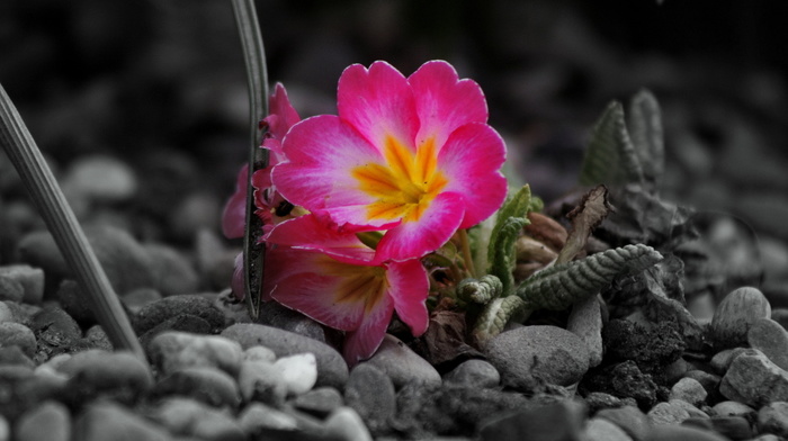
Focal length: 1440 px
need distance the pebble seen at x=293, y=347 to the pink petal seen at x=327, y=170
(Unit: centimeters) Reply in plain English.
I'd say 3.0 centimetres.
Verify: width of the primrose flower seen at x=397, y=158 > 5 centimetres? Answer yes or no.
No
Judging by the image, how wide do you think the yellow flower center seen at x=402, y=181 is? (Unit: centimeters) Reply in plain English.
Best guess: 1.4 centimetres.
Give me the width of the pink petal seen at x=327, y=170, please. (Unit: centimeters) Reply in plain English.
Looks like 1.6 centimetres.
distance from camera to the pebble seen at x=293, y=347? (Unit: centimeters) Reply in plain English.
It's 20.7 centimetres away.
